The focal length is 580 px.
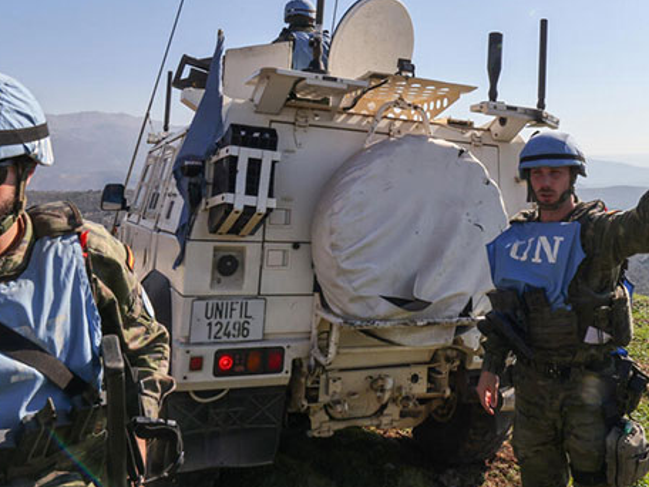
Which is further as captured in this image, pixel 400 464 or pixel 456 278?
pixel 400 464

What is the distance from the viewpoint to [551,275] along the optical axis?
294cm

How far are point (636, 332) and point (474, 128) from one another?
6477mm

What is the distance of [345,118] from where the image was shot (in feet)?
12.0

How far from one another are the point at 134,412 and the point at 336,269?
164cm

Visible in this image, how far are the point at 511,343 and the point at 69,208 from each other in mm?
2200

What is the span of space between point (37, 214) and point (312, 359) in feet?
6.88

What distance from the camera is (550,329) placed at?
9.44 ft

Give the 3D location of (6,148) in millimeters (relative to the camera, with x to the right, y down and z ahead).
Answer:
(-818, -244, 1481)

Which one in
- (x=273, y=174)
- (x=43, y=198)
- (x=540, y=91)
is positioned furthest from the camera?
(x=43, y=198)

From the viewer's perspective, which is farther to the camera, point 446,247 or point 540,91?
point 540,91

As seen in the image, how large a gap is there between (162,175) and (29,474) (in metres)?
3.23

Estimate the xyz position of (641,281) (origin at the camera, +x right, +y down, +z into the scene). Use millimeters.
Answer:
(26906, 3178, 49645)

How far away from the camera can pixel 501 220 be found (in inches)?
138

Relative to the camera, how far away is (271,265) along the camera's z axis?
3.42m

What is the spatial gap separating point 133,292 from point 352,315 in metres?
1.60

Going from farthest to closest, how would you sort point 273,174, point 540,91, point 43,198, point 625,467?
point 43,198 → point 540,91 → point 273,174 → point 625,467

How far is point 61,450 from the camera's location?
1.57 m

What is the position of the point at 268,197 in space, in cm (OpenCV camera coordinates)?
(-31, -25, 316)

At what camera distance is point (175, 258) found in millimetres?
3374

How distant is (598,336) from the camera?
2.82 metres

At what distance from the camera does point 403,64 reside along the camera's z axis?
135 inches
